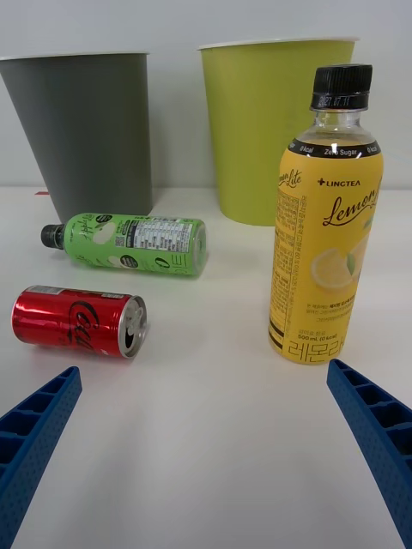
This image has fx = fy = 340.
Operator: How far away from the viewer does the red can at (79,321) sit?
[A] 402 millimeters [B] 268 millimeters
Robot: [B]
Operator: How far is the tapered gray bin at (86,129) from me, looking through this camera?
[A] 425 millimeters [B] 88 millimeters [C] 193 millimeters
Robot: [A]
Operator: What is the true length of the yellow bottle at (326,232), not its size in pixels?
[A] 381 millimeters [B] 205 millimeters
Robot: [B]
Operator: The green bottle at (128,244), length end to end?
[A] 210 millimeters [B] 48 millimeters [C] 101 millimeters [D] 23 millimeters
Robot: [A]
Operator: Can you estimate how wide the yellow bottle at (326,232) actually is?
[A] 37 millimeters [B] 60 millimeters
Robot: [B]
